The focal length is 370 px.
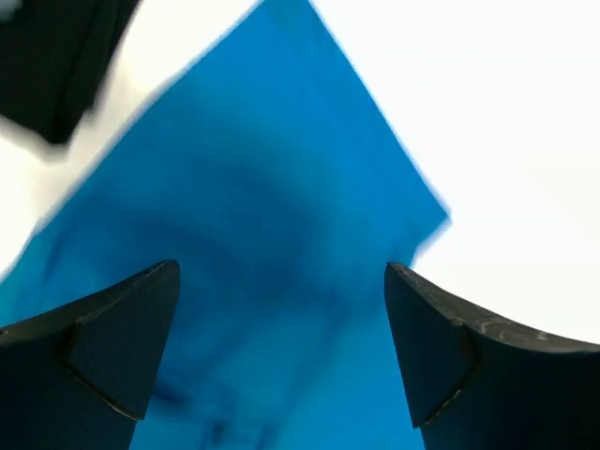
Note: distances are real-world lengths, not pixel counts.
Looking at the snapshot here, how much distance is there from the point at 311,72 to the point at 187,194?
91mm

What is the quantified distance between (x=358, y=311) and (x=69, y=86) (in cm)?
19.6

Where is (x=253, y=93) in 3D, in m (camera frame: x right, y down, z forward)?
(-0.020, -0.069, 0.187)

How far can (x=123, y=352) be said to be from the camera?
0.103m

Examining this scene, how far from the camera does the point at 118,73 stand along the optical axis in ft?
0.591

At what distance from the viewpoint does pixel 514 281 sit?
0.242m

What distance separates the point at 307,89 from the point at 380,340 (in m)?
0.161

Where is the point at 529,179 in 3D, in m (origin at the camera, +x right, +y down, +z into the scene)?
(0.144, -0.030, 0.223)

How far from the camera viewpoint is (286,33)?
0.596ft

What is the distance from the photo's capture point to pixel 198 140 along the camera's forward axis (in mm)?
191

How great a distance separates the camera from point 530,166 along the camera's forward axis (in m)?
0.220

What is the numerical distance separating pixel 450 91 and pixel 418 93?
18 mm

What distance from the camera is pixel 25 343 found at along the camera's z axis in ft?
0.222

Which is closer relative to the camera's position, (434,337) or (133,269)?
(434,337)

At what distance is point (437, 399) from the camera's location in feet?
0.308

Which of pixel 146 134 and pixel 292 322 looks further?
pixel 292 322

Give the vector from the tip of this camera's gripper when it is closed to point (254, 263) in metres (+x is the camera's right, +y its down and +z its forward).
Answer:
(-0.017, 0.004, 0.063)

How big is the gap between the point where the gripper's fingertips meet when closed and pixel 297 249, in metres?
0.065

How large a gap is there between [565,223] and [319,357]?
0.181 meters

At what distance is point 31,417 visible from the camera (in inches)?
2.73

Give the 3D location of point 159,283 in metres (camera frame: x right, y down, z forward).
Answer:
(-0.047, 0.019, 0.130)

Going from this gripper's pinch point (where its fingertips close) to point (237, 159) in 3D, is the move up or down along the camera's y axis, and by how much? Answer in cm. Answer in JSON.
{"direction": "up", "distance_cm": 5.3}

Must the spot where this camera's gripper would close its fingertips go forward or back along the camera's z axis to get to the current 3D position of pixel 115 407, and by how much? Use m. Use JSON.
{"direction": "back", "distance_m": 0.051}

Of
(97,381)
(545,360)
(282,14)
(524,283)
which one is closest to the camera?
(545,360)

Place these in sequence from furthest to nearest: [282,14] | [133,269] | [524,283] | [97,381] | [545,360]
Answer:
[524,283]
[133,269]
[282,14]
[97,381]
[545,360]

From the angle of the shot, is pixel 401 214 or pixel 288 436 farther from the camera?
pixel 288 436

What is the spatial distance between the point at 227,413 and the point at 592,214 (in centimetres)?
26.9
